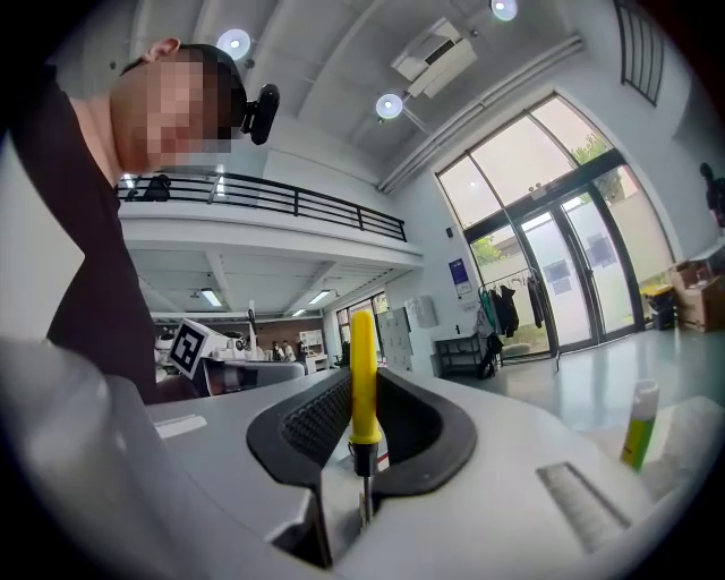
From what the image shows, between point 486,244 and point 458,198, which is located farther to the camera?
point 458,198

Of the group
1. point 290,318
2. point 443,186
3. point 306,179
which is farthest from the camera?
point 290,318

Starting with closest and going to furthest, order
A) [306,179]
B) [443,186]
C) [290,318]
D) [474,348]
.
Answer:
[474,348], [306,179], [443,186], [290,318]

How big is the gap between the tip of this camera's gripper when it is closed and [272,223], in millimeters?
2329

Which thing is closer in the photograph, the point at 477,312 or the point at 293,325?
the point at 477,312

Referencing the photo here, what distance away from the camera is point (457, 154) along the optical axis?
3.059 meters

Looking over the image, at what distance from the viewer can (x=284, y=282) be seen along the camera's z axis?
3759 mm

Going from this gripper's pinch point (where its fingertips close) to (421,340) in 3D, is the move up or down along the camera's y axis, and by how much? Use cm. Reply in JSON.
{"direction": "down", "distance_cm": 104.9}

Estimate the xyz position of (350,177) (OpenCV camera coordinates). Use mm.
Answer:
(-376, -2662, 3835)

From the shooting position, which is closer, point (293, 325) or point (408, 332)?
point (408, 332)

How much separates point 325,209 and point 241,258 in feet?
5.605

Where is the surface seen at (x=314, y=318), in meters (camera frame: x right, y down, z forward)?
(-1.898, 1.297, 6.079)

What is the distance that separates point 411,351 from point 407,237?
8.747ft

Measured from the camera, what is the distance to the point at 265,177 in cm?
257.1

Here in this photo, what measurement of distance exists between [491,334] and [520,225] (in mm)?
1967

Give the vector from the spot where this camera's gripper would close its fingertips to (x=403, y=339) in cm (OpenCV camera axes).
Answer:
(84.1, 115.9, 346.3)

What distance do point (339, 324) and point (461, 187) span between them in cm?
563.2

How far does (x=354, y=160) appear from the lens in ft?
12.752

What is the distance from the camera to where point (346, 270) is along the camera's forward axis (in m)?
3.799

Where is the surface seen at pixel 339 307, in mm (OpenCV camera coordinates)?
(-960, 863, 6106)

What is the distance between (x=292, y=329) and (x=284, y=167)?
5032 mm

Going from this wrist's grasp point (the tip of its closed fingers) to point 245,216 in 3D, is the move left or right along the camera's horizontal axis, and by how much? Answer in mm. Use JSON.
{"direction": "left", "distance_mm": 1458}

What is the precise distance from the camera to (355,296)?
219.94 inches

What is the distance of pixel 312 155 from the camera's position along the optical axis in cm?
317.4

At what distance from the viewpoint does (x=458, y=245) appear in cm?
303.8

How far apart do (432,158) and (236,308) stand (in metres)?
6.915

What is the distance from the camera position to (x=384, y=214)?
3.770m
